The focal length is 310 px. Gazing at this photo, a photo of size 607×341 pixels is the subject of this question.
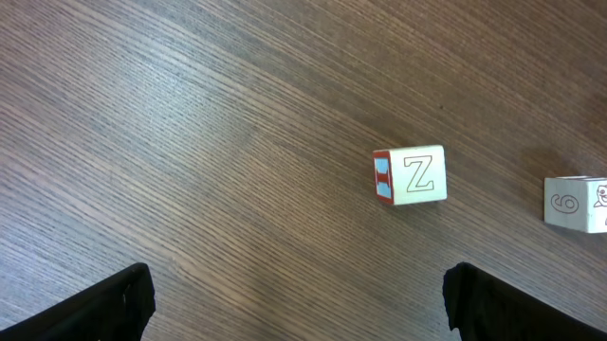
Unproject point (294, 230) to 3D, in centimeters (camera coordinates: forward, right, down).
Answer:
(19.0, -0.7, 3.6)

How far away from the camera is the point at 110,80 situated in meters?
0.177

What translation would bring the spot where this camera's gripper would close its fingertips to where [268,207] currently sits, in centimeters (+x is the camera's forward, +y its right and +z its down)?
(9.3, -2.1, -1.1)

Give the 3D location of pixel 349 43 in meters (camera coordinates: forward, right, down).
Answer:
(0.189, 0.027, -0.079)

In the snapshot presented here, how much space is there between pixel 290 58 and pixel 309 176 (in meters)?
0.073

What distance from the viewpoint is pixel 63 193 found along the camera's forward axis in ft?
0.580

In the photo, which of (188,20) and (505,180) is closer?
(188,20)

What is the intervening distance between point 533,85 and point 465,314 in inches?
7.18

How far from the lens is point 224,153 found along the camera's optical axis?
0.185 metres

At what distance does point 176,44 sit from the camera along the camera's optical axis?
0.591 ft

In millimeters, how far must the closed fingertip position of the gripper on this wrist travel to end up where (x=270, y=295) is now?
106

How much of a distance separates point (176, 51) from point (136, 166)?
0.235ft

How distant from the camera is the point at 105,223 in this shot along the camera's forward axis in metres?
0.180

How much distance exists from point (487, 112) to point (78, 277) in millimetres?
272

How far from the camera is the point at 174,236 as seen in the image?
0.184 metres

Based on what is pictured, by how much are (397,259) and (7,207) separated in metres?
0.233

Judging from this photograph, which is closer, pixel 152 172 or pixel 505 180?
pixel 152 172

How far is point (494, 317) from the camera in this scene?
0.075m

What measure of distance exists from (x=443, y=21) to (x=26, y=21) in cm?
24.7

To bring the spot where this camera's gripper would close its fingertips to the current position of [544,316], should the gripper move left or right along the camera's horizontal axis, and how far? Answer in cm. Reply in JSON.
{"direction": "right", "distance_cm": 5.0}

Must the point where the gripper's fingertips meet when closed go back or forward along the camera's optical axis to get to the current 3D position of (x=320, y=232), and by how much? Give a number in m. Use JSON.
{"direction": "forward", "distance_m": 0.096}

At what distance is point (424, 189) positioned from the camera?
0.165m

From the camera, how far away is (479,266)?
0.202m

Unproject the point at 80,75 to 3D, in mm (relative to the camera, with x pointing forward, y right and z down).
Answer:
(176, -130, -56)
